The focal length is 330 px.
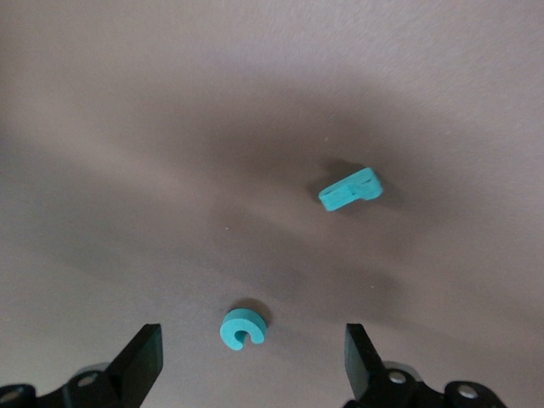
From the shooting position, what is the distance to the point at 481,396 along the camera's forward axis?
0.094 m

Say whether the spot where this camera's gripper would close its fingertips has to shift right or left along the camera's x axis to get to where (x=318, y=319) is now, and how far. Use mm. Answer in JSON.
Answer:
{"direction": "right", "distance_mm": 34}

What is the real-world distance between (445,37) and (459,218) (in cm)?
7.5

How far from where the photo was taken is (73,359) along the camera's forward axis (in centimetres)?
21.9

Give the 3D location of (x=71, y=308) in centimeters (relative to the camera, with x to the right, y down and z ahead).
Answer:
(-12.4, 6.2, 19.9)

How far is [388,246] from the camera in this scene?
0.155 metres

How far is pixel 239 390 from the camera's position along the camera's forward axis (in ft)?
0.693

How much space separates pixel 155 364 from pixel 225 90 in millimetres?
122

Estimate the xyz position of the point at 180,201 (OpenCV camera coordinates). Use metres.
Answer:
(-0.046, -0.003, 0.160)

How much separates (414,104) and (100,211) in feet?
0.509

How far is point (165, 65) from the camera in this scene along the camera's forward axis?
135 mm

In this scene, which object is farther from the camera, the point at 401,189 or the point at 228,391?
the point at 228,391

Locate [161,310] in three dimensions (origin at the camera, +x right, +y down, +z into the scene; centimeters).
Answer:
(-6.6, 6.0, 19.0)

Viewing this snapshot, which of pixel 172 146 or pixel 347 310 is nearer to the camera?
pixel 172 146

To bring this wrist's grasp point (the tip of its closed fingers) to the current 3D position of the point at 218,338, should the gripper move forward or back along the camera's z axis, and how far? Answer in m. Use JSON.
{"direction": "forward", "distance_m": 0.030}

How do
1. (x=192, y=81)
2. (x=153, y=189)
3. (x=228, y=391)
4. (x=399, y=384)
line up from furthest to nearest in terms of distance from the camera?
1. (x=228, y=391)
2. (x=153, y=189)
3. (x=192, y=81)
4. (x=399, y=384)

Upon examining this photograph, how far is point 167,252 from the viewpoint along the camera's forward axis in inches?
6.80

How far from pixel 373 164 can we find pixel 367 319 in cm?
8.5

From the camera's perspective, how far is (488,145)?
0.432 ft

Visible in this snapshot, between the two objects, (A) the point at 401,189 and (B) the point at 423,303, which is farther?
(B) the point at 423,303

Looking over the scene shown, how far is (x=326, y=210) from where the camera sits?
0.152m

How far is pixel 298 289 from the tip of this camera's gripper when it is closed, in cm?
3.1

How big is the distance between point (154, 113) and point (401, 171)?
0.110 meters

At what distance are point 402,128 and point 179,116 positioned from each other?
0.308 feet

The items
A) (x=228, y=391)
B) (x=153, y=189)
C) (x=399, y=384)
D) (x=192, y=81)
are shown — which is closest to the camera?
(x=399, y=384)

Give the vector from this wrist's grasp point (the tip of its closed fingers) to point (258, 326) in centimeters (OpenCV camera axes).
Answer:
(0.2, 0.3, 1.6)

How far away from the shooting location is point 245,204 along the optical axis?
0.156 m
